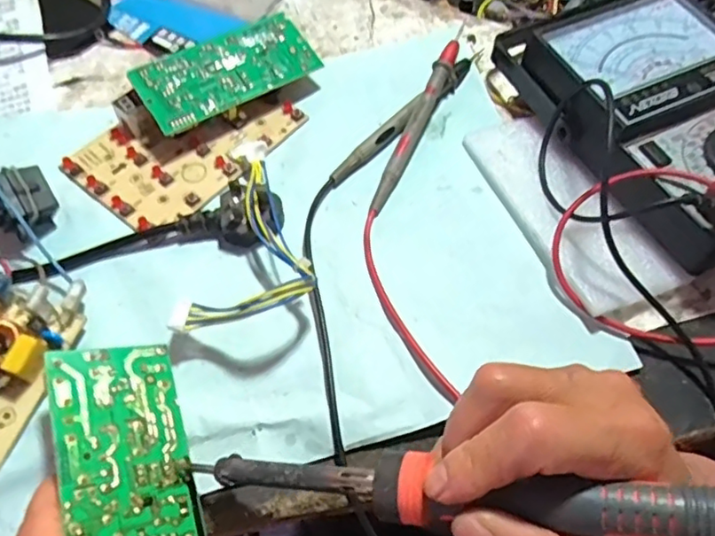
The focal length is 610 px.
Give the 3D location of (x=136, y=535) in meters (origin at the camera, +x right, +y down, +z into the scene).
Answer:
(-0.090, 0.109, 0.249)

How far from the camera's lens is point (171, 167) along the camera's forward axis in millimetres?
366

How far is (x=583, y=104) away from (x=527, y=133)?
0.040 m

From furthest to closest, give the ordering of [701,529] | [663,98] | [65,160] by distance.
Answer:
[65,160] → [663,98] → [701,529]

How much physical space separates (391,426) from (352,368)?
0.034 m

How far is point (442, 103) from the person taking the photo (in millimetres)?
390

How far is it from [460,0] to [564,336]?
257 millimetres

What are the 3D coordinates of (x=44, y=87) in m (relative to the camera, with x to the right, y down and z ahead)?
(-0.201, -0.117, 0.394)

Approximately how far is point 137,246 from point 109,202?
0.119ft

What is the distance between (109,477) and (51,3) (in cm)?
34.3

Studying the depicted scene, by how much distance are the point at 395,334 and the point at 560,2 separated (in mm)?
282

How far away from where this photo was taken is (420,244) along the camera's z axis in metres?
0.340

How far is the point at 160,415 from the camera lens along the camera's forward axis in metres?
0.280

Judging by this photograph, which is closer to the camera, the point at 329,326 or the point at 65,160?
the point at 329,326

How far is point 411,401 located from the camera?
291mm

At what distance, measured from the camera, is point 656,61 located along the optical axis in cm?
34.8

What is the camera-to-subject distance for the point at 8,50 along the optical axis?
0.407 meters

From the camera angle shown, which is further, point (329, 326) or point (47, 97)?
point (47, 97)

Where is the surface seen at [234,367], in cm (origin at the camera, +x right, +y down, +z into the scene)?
(-6.1, 4.9, 30.4)

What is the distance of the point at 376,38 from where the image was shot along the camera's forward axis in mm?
415

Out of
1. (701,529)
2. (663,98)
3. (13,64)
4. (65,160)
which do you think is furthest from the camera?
(13,64)

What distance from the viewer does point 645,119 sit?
0.323m
